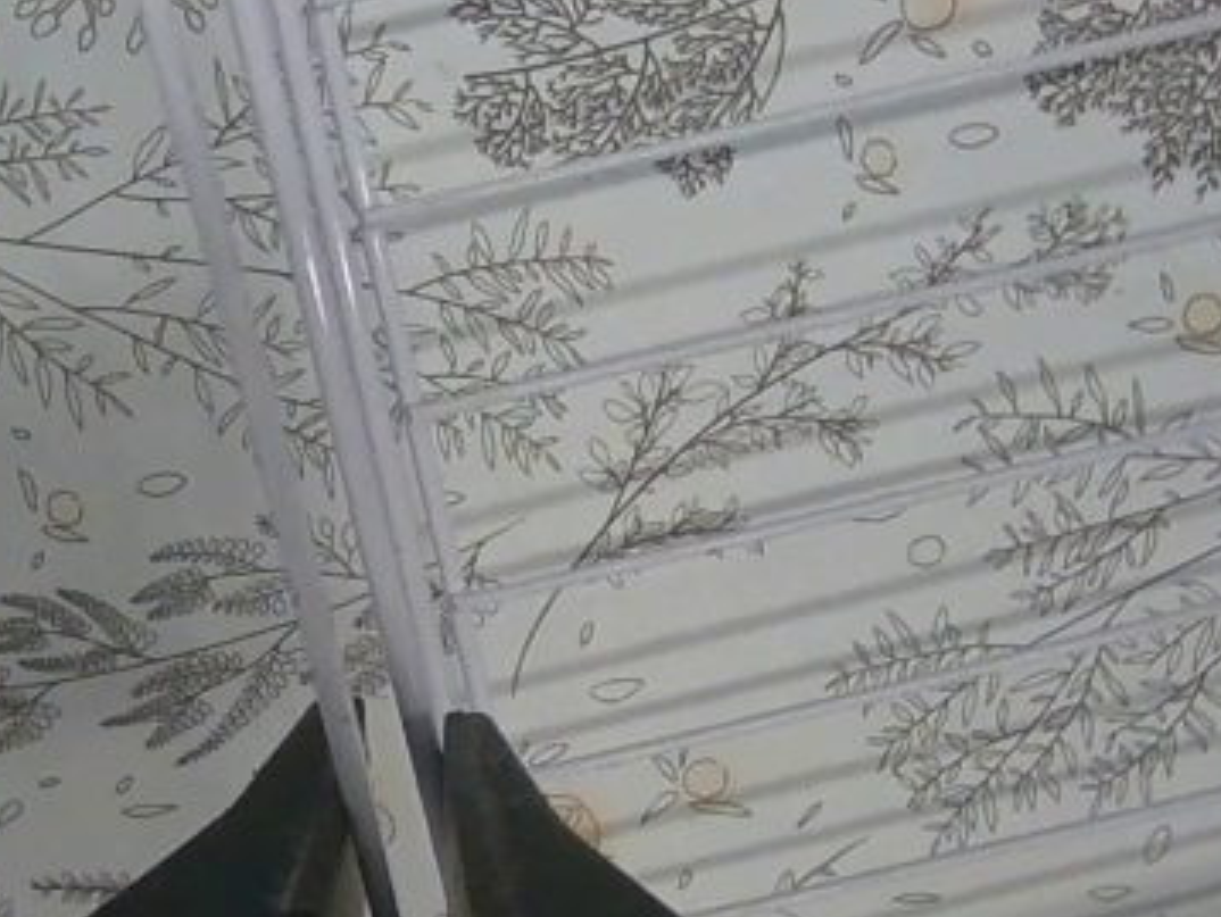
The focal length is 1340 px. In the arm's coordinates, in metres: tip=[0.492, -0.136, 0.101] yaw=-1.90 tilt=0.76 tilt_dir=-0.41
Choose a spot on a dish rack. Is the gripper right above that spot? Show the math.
Dish rack: at (1130, 649)
Going straight down, the gripper lands at: (371, 624)
Error right in the image ≈ 0.136 m
Error up in the image ≈ -0.005 m
Image right, in the arm's axes = (cos(yaw), sin(yaw)) = (cos(-1.90), sin(-1.90)) = (-0.323, -0.946)
Image up, in the arm's axes = (-sin(yaw), cos(yaw)) = (0.946, -0.323)
Move = error right · image right + error up · image up = 0.136 · (-0.323, -0.946) + (-0.005) · (0.946, -0.323) = (-0.049, -0.127) m
Goal = tip + move = (0.492, -0.136) + (-0.049, -0.127) = (0.443, -0.263) m
Distance to move = √((-0.049)² + (-0.127)²) = 0.136 m
Lined up (within 0.02 m)? 0.136 ≥ 0.02, so no
